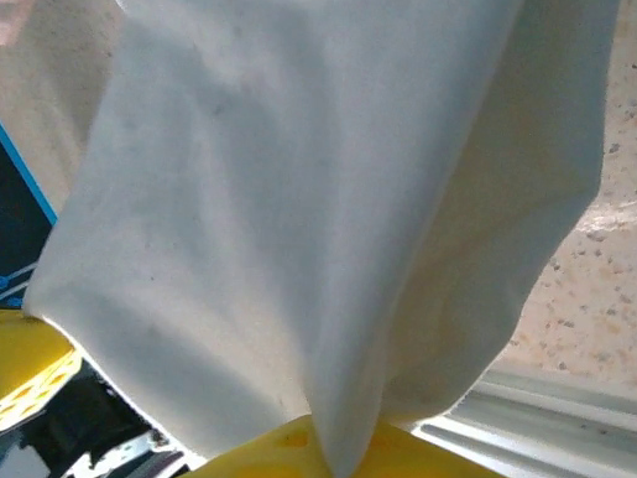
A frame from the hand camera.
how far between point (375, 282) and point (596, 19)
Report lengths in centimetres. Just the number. 8.7
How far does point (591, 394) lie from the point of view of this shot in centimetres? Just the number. 17.4
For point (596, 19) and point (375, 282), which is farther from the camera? point (596, 19)
